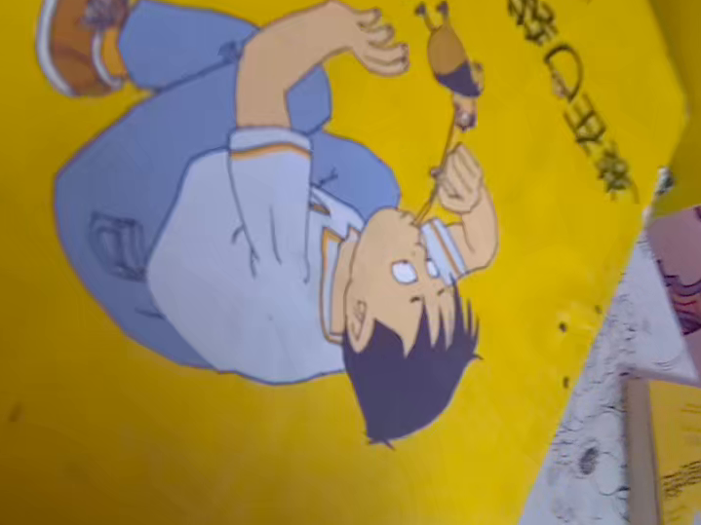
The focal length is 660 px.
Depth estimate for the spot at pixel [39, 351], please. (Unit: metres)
Its depth is about 0.079 metres.

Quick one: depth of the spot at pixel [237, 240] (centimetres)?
Close to 10.0 centimetres.

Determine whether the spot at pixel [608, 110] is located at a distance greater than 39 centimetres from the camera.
No

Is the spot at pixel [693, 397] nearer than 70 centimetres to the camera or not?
Yes

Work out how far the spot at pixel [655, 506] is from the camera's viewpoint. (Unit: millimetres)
Approximately 447 millimetres.

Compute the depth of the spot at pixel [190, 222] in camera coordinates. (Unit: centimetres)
Close to 9.5 centimetres.

